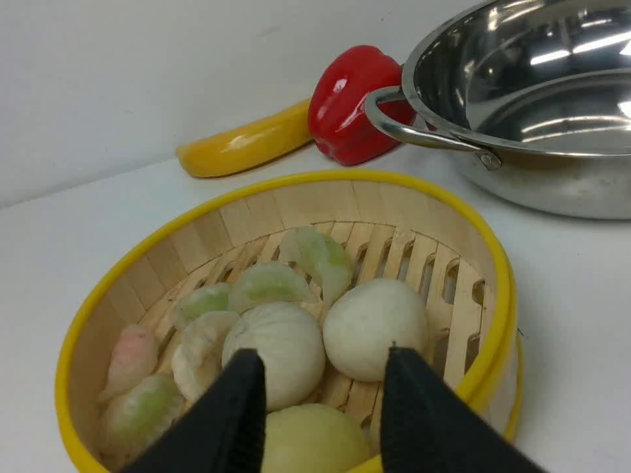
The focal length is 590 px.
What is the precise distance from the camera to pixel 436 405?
0.091 m

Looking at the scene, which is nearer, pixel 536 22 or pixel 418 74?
pixel 418 74

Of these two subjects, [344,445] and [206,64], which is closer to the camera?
[344,445]

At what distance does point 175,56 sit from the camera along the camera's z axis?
51.3 cm

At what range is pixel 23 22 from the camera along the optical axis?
1.564ft

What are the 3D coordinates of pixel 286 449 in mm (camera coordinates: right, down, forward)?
(-10, 77, 213)

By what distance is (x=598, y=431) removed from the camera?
25.7 centimetres

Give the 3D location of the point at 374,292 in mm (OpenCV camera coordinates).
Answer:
(28, 26, 277)

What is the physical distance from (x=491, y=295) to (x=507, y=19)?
0.303 m

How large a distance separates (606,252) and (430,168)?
14.7 cm

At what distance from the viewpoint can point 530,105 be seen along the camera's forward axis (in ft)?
1.547

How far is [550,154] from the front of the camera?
30.5 cm

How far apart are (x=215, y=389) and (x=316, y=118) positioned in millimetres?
387

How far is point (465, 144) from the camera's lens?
0.338 metres

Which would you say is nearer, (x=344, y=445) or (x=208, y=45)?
(x=344, y=445)

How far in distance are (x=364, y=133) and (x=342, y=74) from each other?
4.8 cm

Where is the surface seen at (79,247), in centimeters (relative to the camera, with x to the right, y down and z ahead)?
(-18.8, 0.9, 47.3)

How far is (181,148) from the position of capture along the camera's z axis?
517 mm

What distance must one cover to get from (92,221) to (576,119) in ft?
1.295

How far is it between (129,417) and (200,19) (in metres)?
0.345

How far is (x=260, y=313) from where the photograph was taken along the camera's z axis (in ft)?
0.934

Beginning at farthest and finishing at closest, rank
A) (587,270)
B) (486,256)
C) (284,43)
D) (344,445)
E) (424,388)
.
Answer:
(284,43)
(587,270)
(486,256)
(344,445)
(424,388)

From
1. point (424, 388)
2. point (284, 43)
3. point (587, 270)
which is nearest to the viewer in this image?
point (424, 388)
